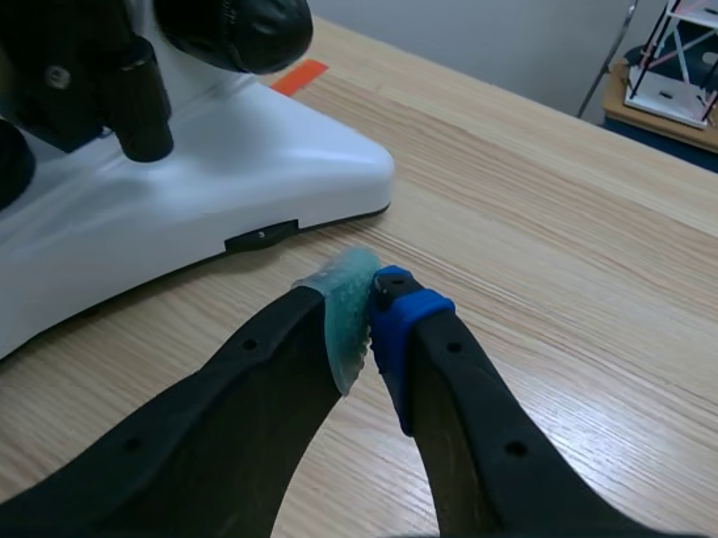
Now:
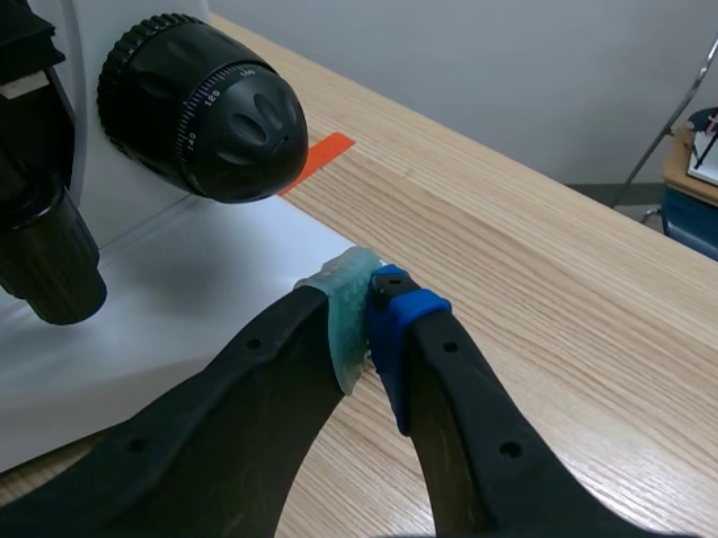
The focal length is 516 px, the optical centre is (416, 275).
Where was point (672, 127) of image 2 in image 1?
[609, 66]
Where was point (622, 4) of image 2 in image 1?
out of view
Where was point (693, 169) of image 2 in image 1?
[629, 100]
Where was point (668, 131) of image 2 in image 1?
[606, 70]
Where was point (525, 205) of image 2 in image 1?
[479, 107]
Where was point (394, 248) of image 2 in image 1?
hidden
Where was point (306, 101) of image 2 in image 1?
hidden
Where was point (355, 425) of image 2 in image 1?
hidden
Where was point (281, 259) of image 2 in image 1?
[291, 135]
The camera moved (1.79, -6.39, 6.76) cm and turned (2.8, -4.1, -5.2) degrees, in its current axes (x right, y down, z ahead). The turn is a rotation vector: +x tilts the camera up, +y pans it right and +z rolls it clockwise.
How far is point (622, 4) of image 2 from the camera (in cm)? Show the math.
Same point in image 1: out of view, so can't triangulate
Depth ≈ 100.1 cm
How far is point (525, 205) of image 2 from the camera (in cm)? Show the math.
Same point in image 1: (479, 107)
Lens distortion: small
With the camera's turn undone = (479, 107) rotated by (-2.8, 4.1, 5.2) degrees = (530, 141)
Shift in y = 141 - 205 = -64 px
Pixels from centre = 141 - 275 = -134 px
Depth = (focal length × move down - pixels from centre × move ahead) / shift = (516 × (-6.39) - (-134) × 6.76) / (-64) = (-3297.24 - (-905.84)) / (-64) = -2391.4 / (-64) = 37.4 cm
